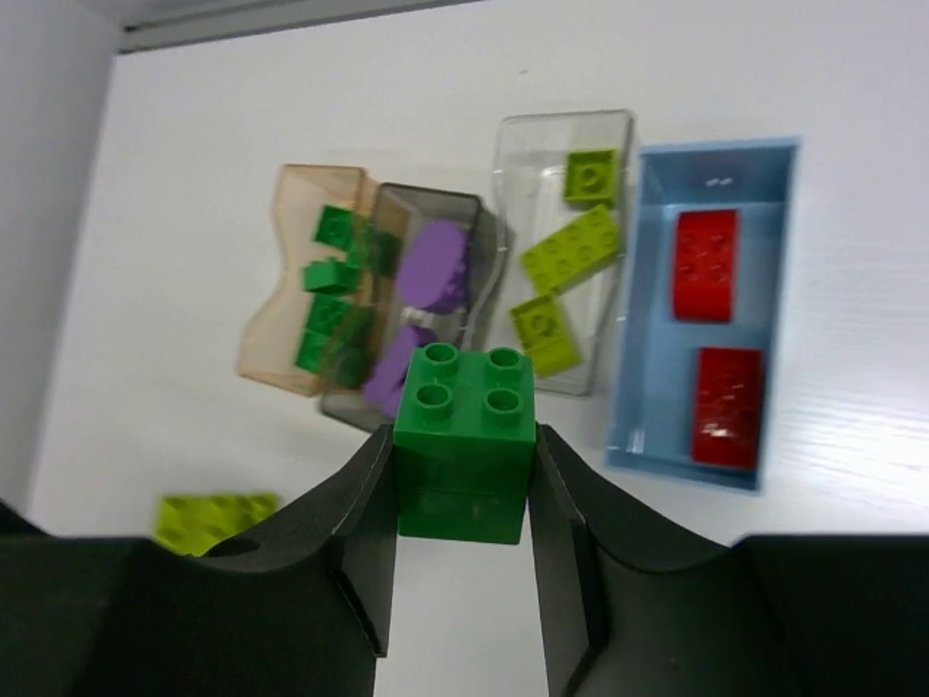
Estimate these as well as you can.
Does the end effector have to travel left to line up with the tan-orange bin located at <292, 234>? Yes.
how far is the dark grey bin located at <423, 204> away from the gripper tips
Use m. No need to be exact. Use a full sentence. The straight-line distance between the gripper tips and the dark grey bin located at <423, 204> is 0.27 m.
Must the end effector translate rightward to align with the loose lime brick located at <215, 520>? No.
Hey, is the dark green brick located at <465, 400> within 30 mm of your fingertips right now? Yes.
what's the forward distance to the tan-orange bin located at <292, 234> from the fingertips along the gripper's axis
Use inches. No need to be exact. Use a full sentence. Counting only the direction the gripper points, the tan-orange bin located at <292, 234> is ahead of the jaw tips by 11 in.
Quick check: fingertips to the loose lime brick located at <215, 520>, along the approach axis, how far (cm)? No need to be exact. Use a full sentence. The remaining forward travel before the fingers are even with the loose lime brick located at <215, 520> is 2 cm.
